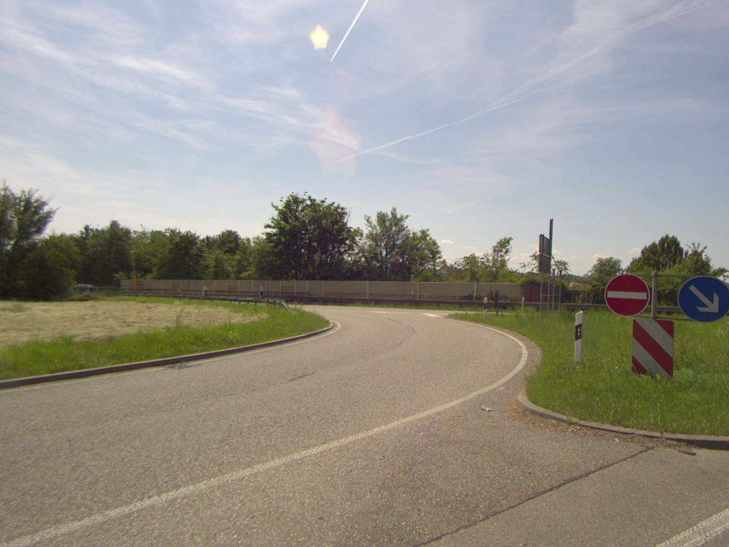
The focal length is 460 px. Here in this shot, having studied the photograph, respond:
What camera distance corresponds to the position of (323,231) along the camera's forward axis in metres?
47.3

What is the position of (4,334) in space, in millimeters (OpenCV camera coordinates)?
(-7737, 1268, 10363)

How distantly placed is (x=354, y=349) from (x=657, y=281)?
34631 millimetres

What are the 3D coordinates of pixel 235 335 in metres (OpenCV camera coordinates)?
(-3.02, 1.40, 11.06)

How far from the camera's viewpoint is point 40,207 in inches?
1350

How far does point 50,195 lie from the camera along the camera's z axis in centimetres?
3443

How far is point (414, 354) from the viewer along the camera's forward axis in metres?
9.76

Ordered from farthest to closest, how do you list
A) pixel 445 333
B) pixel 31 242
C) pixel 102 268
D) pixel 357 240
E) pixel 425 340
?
pixel 102 268 > pixel 357 240 > pixel 31 242 > pixel 445 333 > pixel 425 340

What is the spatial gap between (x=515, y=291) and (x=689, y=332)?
22752 millimetres

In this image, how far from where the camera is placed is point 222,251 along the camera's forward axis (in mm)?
75274

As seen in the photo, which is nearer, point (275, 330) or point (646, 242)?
point (275, 330)

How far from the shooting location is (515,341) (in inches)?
474

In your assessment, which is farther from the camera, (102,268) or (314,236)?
(102,268)

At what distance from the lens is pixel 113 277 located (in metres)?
68.5

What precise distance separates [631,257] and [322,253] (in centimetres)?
3992

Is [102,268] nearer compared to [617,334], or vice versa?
[617,334]

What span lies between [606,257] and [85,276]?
75490 mm

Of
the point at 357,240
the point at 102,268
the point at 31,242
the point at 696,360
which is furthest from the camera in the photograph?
the point at 102,268

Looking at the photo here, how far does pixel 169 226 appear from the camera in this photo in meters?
63.1

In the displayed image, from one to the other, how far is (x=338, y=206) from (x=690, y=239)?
103ft

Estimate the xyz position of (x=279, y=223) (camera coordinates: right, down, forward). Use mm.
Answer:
(-8760, -5036, 48562)

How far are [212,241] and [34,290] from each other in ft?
147

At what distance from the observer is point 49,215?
117ft
